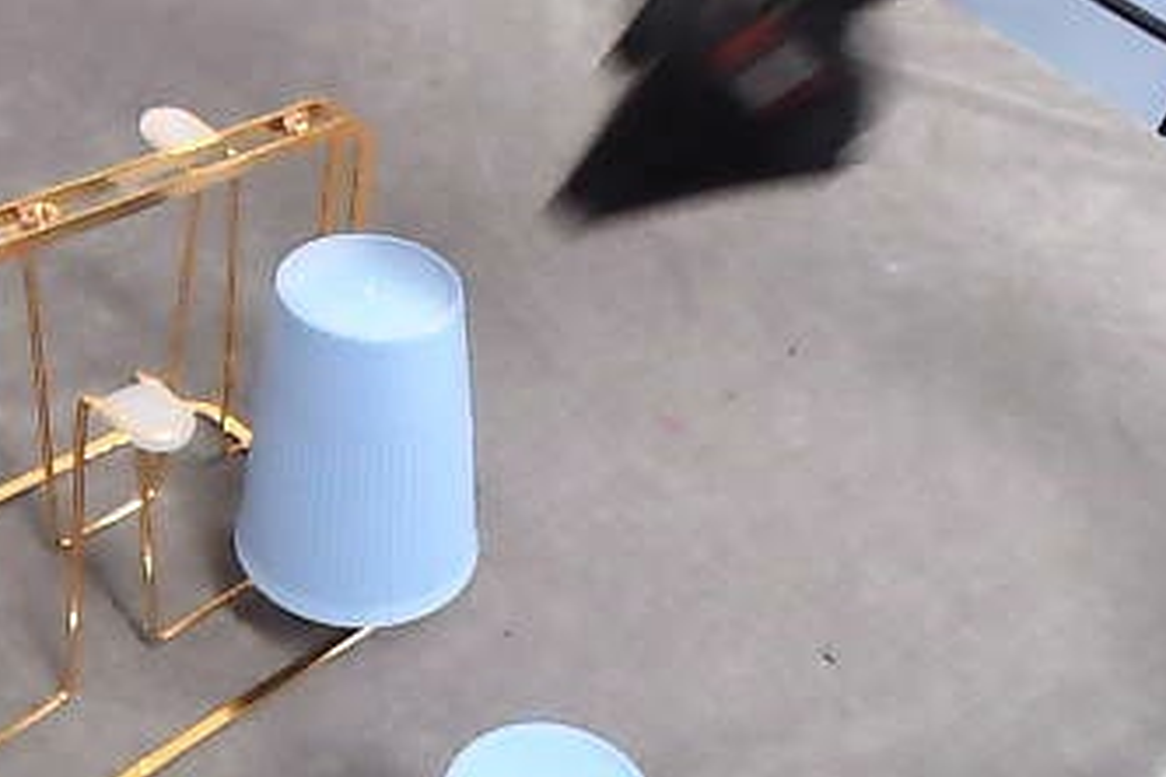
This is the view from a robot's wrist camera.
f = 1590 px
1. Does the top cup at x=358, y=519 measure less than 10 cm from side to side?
yes
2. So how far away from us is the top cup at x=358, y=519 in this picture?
about 51.3 cm
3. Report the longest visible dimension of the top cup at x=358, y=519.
about 13.2 cm
